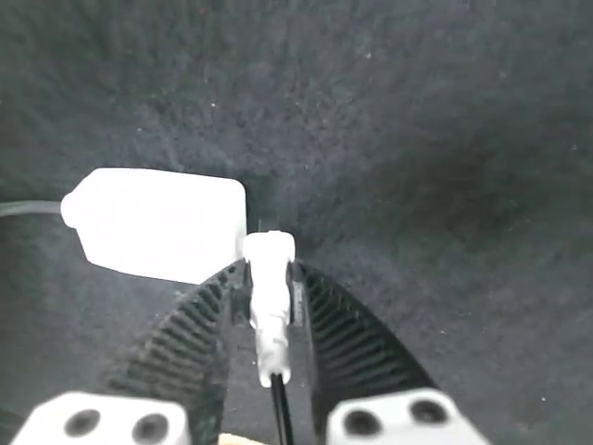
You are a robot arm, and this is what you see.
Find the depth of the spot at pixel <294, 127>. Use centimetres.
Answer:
Around 11.6 centimetres.
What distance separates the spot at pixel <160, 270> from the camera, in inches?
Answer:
Around 5.1 inches.
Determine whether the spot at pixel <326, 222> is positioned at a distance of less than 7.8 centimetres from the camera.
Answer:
No.
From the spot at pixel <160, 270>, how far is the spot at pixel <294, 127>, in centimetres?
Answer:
Around 6.0 centimetres.
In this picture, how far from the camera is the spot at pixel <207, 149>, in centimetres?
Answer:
Around 12.3 centimetres.
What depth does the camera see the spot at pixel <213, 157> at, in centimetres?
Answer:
Around 12.4 centimetres.
